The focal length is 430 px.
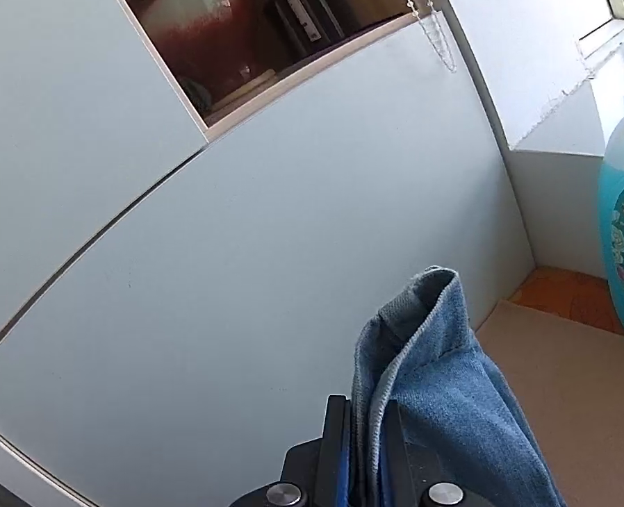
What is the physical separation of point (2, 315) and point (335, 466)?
0.282 metres

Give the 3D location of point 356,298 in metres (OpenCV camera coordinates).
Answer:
(0.041, 0.041, 0.391)

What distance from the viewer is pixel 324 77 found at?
1.069ft

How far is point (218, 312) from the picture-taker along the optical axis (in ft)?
1.071

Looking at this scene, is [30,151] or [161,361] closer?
[30,151]

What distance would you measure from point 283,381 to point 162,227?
172 mm

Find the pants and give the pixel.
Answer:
(450, 370)

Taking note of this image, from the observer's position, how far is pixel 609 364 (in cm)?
38.9

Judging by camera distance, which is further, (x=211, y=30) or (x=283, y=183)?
(x=211, y=30)

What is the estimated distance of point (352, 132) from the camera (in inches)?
13.78

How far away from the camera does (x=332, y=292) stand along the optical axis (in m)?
0.376

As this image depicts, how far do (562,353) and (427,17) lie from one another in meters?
0.409

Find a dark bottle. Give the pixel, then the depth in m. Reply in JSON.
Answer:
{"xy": [304, 12], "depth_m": 0.487}

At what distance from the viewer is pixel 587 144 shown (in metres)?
0.426

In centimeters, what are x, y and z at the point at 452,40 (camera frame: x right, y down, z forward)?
(14.1, -23.1, 40.1)

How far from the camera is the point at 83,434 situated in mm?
289

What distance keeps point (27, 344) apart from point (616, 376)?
0.558 m

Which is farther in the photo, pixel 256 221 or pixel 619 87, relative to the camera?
pixel 619 87

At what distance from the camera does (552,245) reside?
538 mm
